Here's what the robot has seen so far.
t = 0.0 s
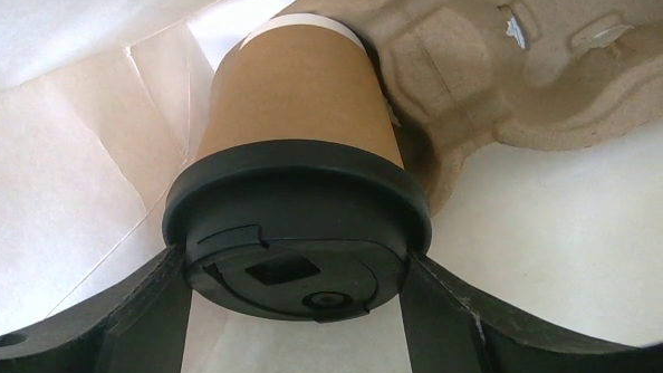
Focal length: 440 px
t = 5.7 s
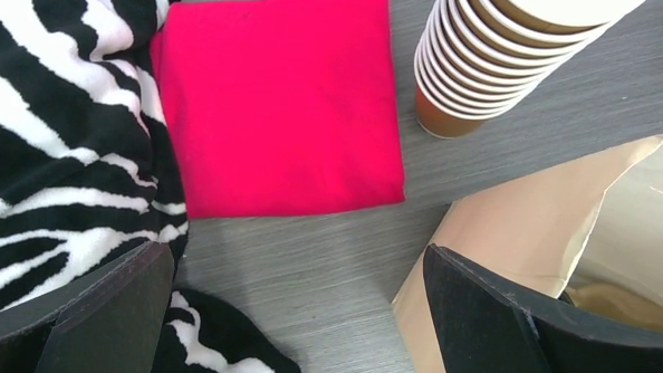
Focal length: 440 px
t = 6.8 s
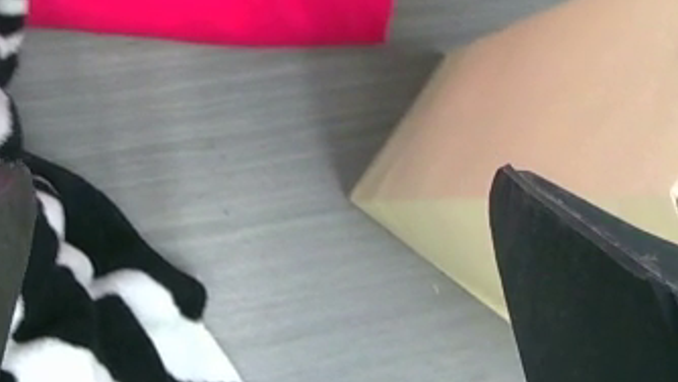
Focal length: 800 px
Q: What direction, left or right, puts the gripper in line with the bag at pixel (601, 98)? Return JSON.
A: {"answer": "right"}
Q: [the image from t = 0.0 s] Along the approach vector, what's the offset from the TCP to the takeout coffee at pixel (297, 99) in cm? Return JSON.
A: {"answer_cm": 4.1}
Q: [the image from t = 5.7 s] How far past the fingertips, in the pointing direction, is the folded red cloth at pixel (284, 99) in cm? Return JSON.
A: {"answer_cm": 25.5}
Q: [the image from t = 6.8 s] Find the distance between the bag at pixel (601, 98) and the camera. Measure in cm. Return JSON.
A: {"answer_cm": 26.4}
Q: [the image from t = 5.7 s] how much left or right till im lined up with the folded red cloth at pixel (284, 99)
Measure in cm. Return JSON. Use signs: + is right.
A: {"right_cm": -1.6}
